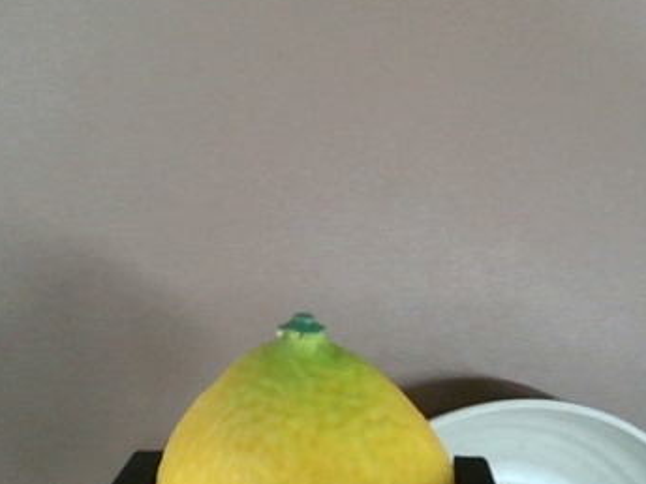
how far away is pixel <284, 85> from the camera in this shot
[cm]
From the lens, pixel <284, 85> is about 25.2cm away.
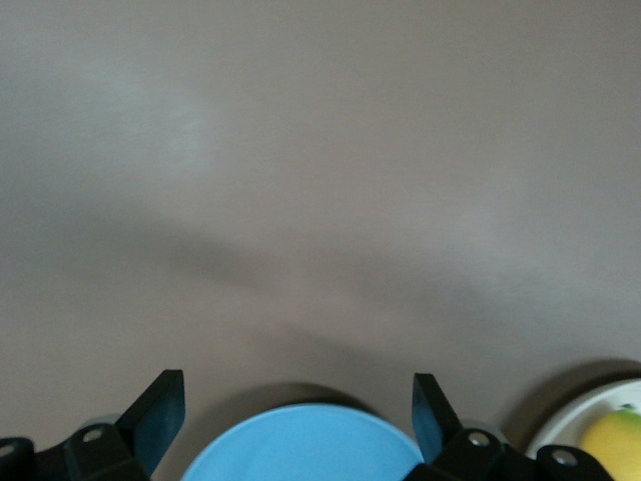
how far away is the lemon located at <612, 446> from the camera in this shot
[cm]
From the lens, the lemon located at <612, 446> is about 27.8cm away.
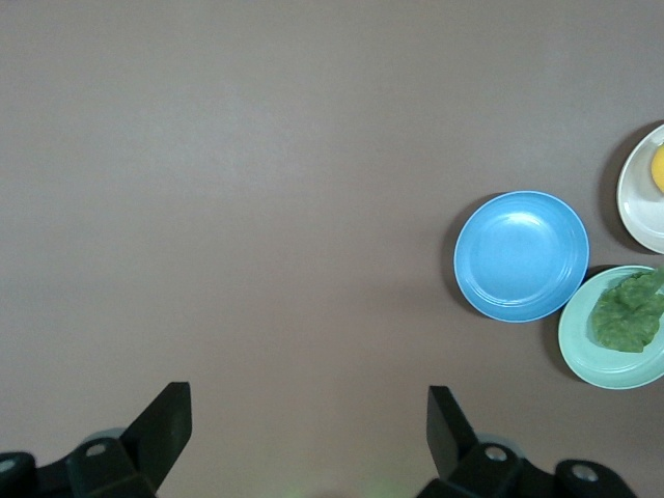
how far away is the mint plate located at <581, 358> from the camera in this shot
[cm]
From the lens, the mint plate located at <581, 358> is about 62.2cm away.
